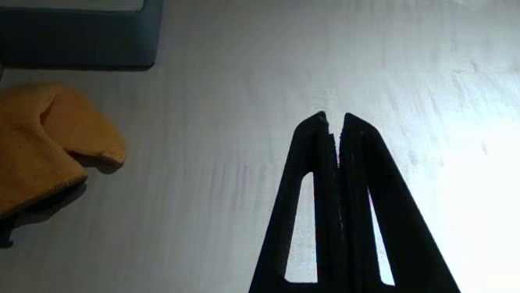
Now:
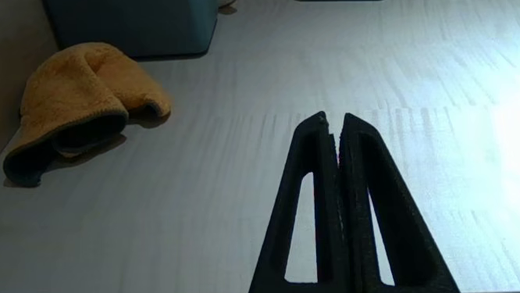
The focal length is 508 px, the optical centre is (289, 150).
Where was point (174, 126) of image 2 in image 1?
[131, 170]
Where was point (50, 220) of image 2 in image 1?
[31, 288]
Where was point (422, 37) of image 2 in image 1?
[363, 60]
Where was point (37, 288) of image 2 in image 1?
out of view
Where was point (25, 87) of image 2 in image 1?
out of view
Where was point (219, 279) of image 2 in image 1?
out of view
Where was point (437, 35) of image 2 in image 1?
[378, 59]
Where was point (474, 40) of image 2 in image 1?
[409, 70]
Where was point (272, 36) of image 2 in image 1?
[219, 41]
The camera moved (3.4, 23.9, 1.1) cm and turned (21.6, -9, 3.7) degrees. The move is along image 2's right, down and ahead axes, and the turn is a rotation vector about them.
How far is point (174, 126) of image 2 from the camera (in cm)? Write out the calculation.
Same point in image 1: (131, 170)
Lens distortion: small
Corrected for the turn = (131, 170) rotated by (-21.6, 9, -3.7) degrees = (214, 379)
Parallax in y = 379 − 126 = 253 px
Pixels from centre = 379 − 150 = 229 px
Depth = (focal length × move down − pixels from centre × move ahead) / parallax = (508 × 23.9 − 229 × 1.1) / 253 = (12141.2 − 251.9) / 253 = 11889.3 / 253 = 47.0 cm
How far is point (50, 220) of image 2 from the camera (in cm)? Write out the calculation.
Same point in image 1: (31, 288)
Lens distortion: small
Corrected for the turn = (31, 288) rotated by (-21.6, 9, -3.7) degrees = (102, 527)
Parallax in y = 527 − 220 = 307 px
Pixels from centre = 527 − 150 = 377 px
Depth = (focal length × move down − pixels from centre × move ahead) / parallax = (508 × 23.9 − 377 × 1.1) / 307 = (12141.2 − 414.7) / 307 = 11726.5 / 307 = 38.2 cm
